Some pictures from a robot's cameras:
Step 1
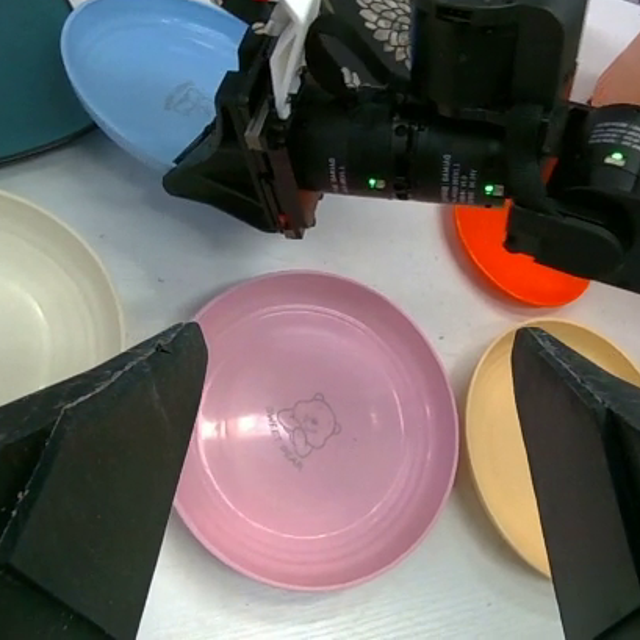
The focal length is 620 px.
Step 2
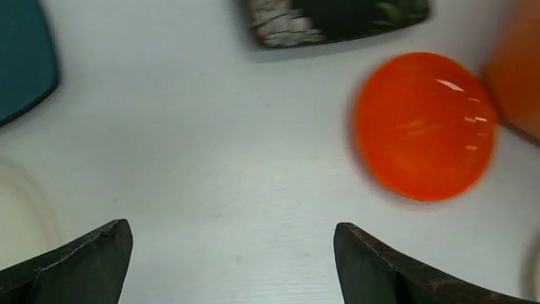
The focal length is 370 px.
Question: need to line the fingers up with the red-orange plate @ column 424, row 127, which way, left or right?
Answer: Right

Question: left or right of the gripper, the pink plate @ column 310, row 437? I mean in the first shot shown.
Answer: Left

